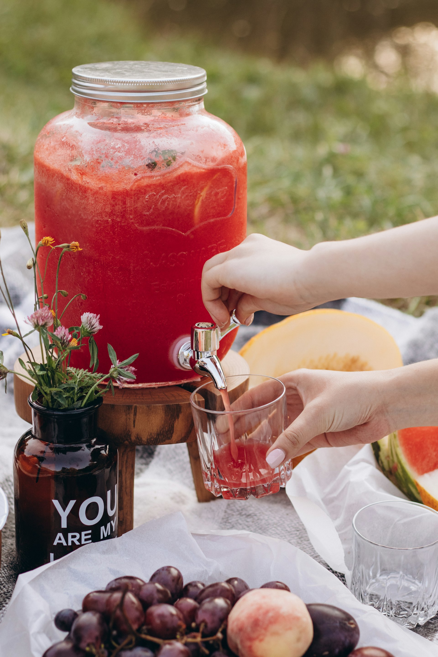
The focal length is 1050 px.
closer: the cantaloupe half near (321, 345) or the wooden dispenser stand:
the wooden dispenser stand
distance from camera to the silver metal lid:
82 centimeters
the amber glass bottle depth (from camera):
81 centimeters
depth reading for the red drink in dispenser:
83 centimeters
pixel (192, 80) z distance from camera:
85 centimeters
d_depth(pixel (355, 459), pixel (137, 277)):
15 centimeters
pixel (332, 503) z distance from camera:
97 centimeters
